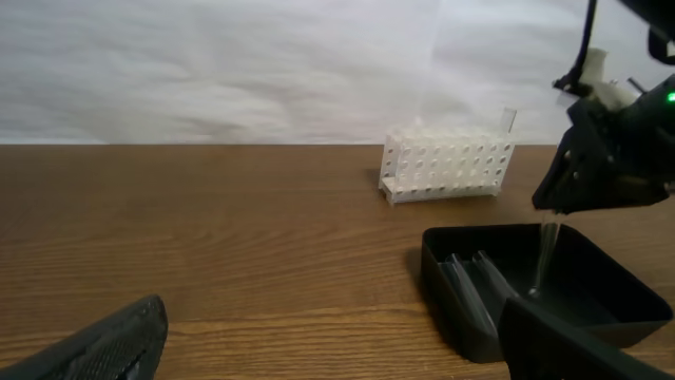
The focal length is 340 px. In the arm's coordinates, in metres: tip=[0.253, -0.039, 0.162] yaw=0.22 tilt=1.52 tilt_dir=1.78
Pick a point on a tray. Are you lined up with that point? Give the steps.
Tray: at (454, 307)
Going straight down, the gripper lands: below the image
Error right in the image ≈ 0.110 m
Error up in the image ≈ 0.141 m
Image right, in the arm's axes = (cos(yaw), sin(yaw)) = (cos(0.22), sin(0.22)) = (0.976, 0.218)
Image up, in the arm's axes = (-sin(yaw), cos(yaw)) = (-0.218, 0.976)
Move = error right · image right + error up · image up = 0.110 · (0.976, 0.218) + 0.141 · (-0.218, 0.976) = (0.077, 0.162) m
Target = tip + move = (0.253, -0.039) + (0.077, 0.162) = (0.330, 0.123) m
Distance to move = √(0.077² + 0.162²) = 0.179 m
Lined up (within 0.02 m)? 0.179 ≥ 0.02, so no
